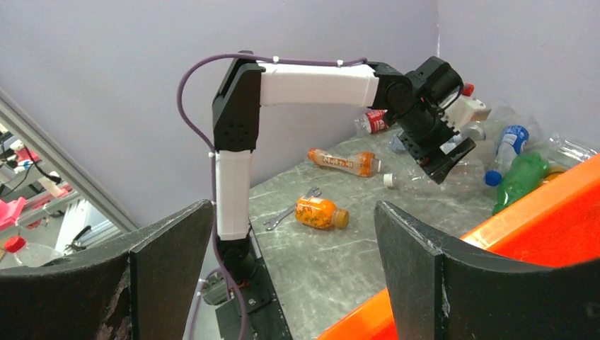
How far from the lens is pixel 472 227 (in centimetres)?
60.8

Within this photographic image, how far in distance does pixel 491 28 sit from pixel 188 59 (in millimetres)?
717

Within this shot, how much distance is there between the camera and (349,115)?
924mm

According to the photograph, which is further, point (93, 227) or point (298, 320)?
point (93, 227)

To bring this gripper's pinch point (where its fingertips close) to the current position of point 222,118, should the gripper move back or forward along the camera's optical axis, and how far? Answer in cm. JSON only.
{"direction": "forward", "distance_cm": 26.7}

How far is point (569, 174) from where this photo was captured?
7.96 inches

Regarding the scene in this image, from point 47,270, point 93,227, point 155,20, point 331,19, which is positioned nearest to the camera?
point 47,270

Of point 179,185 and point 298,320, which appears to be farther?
point 179,185

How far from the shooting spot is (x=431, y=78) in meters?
0.494

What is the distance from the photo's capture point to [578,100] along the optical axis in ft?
2.028

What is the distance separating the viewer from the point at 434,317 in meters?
0.081

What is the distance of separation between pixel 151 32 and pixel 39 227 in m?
0.953

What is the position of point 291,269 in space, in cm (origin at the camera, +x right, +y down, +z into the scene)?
(-3.1, 21.6, 65.7)

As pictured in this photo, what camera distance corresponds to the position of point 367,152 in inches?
31.57

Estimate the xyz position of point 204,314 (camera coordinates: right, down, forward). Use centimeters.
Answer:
(-21.0, 30.2, 63.2)

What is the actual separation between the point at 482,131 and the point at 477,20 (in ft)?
0.927

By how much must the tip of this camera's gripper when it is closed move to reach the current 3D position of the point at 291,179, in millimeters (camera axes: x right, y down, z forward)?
(-36, 13, 730)

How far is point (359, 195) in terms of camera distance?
29.81 inches

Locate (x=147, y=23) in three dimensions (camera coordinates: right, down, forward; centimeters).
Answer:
(-32.1, -29.5, 61.8)

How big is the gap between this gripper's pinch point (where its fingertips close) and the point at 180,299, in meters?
0.062

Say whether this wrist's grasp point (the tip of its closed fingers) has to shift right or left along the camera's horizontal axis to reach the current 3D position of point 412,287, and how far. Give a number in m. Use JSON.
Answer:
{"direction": "right", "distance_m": 0.040}

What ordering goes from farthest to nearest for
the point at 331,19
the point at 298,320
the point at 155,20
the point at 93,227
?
the point at 93,227, the point at 331,19, the point at 155,20, the point at 298,320

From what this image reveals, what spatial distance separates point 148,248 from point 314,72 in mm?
383

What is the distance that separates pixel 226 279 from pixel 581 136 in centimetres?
79.8

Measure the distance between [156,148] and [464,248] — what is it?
0.788 meters

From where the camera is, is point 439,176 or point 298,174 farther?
point 298,174

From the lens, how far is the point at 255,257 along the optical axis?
2.299 ft
